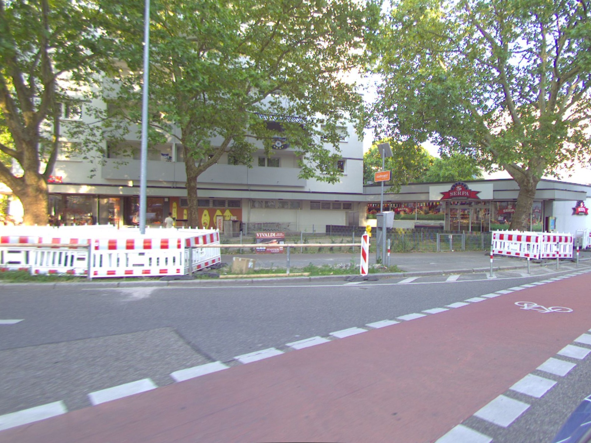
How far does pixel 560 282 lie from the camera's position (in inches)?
364

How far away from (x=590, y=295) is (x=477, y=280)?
7.90 feet

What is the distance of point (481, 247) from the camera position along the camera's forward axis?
18874 millimetres

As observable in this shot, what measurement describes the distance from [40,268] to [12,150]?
9423 mm

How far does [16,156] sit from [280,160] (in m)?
19.1

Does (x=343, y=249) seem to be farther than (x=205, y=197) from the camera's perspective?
No

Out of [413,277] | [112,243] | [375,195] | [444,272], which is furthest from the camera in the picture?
[375,195]

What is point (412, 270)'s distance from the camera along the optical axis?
10888 millimetres

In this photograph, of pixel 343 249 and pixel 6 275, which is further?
pixel 343 249

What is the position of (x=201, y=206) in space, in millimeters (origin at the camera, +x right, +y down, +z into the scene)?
(-7305, -1151, 28546)

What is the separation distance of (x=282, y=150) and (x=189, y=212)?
10213mm

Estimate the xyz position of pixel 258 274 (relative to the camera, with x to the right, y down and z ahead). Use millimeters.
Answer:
(-968, 1332, 9629)

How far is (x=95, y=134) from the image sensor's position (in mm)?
22641

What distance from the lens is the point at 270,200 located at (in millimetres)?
30242

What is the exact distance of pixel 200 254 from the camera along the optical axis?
10142mm

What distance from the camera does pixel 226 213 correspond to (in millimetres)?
28868

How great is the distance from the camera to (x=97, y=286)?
8.32 m

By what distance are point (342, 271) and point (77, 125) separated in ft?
63.3

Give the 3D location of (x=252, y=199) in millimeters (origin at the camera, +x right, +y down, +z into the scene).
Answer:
(-3470, -1668, 29654)

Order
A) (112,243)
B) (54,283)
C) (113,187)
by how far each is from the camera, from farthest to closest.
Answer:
(113,187) > (112,243) > (54,283)

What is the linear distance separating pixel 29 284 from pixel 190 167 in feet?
49.2

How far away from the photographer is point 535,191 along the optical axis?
2067 centimetres

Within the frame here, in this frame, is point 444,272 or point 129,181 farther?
point 129,181
